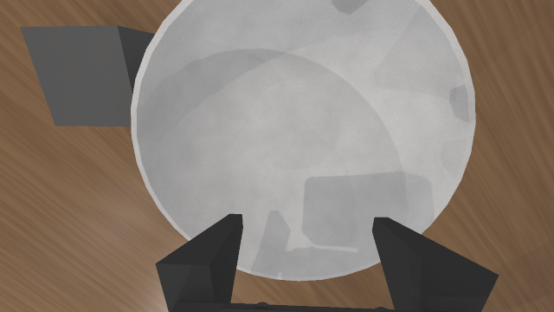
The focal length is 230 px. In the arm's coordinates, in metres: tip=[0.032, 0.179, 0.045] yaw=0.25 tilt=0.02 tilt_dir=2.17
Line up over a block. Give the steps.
Block: pixel (87, 71)
Spot straight below the gripper: (300, 161)
Error right in the image ≈ -0.121 m
Error up in the image ≈ 0.073 m
Image right, in the arm's axes = (cos(yaw), sin(yaw)) = (cos(0.25), sin(0.25)) = (0.969, 0.247)
Image up, in the arm's axes = (-sin(yaw), cos(yaw)) = (-0.247, 0.969)
Move = error right × image right + error up × image up = -0.121 × (0.969, 0.247) + 0.073 × (-0.247, 0.969) = (-0.135, 0.041) m
Target = tip + move = (0.032, 0.179) + (-0.135, 0.041) = (-0.103, 0.220) m
Distance to move = √((-0.135)² + 0.041²) = 0.141 m
Lined up already (within 0.02 m)? 0.141 ≥ 0.02, so no
